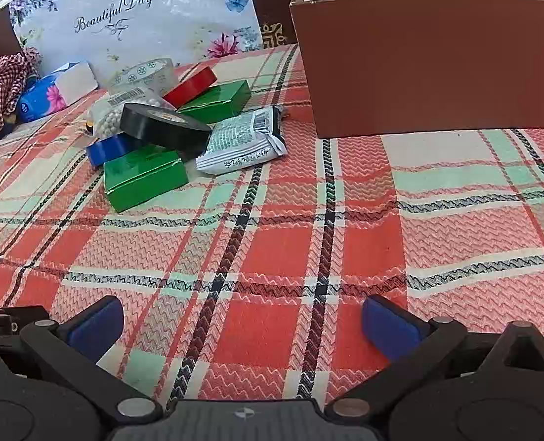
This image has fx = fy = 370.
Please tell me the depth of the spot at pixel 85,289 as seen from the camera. 18.9 centimeters
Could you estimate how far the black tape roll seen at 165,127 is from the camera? 25.7 centimeters
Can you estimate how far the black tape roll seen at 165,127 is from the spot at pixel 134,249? 9.9 centimeters
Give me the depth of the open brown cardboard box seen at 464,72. 20.6 centimeters
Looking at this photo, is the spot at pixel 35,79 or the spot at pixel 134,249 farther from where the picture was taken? the spot at pixel 35,79
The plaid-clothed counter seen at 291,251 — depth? 18.4 centimeters
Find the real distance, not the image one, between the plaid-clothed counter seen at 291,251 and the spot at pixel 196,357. 7.1 centimeters
